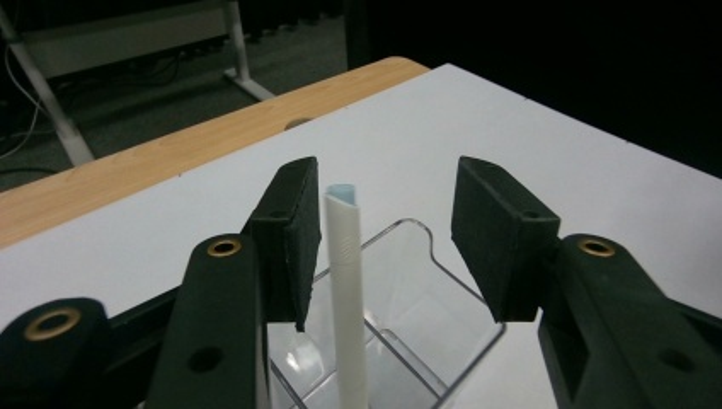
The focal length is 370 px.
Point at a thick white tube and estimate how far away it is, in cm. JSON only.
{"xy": [341, 210], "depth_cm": 12.8}
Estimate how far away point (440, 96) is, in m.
0.466
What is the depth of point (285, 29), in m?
2.406
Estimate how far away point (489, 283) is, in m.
0.092
